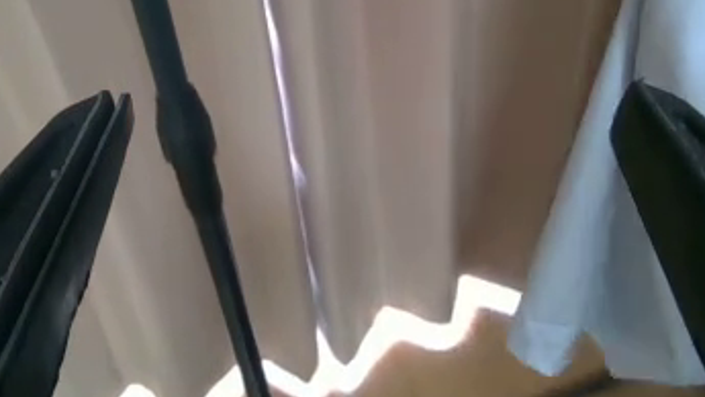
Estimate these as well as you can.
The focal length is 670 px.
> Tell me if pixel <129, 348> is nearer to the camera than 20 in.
No.
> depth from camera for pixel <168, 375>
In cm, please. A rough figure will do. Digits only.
99
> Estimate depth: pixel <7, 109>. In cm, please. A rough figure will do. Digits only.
58
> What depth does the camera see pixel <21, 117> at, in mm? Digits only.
591
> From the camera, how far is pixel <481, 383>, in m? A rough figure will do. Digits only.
1.10
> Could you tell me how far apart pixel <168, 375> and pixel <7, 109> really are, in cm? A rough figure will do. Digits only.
53
